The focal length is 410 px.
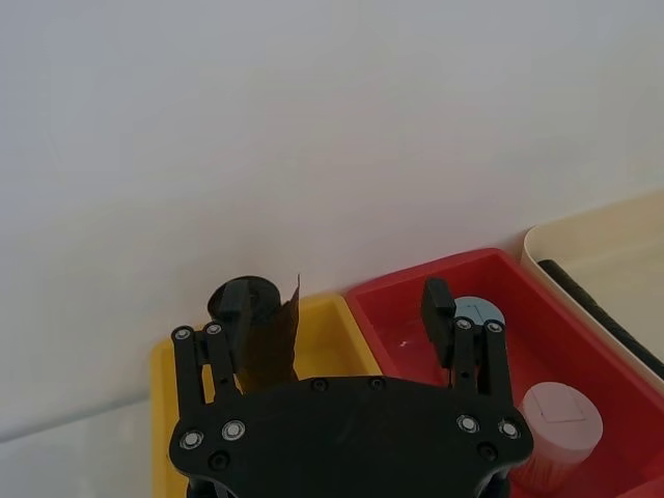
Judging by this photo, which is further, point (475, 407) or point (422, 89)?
point (422, 89)

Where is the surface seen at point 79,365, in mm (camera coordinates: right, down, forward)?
(-227, 104, 365)

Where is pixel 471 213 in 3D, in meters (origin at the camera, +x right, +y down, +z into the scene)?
(0.146, -0.039, 0.423)

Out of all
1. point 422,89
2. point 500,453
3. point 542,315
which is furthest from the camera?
point 542,315

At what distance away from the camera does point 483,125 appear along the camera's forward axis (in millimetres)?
365

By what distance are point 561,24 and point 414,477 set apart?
0.38 m

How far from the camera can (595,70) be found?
0.38 m

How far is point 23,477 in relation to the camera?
14.24 inches

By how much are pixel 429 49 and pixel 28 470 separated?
1.633 ft

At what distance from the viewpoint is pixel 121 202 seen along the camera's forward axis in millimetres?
287

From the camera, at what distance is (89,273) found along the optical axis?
1.024 ft

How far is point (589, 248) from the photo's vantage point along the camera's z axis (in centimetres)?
51.1

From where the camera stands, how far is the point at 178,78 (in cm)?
25.2

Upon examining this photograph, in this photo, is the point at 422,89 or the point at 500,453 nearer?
the point at 500,453

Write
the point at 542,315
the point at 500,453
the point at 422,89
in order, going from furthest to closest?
1. the point at 542,315
2. the point at 422,89
3. the point at 500,453

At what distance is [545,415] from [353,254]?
0.20 metres

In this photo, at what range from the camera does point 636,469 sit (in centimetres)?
33.8

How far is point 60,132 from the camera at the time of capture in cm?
24.7

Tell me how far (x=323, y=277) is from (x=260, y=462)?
0.979ft

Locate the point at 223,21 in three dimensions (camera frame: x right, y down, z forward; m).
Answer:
(-0.065, -0.139, 0.245)

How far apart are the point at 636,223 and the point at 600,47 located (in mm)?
265

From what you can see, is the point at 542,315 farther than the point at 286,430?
Yes

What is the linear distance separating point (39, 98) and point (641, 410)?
47.6 centimetres
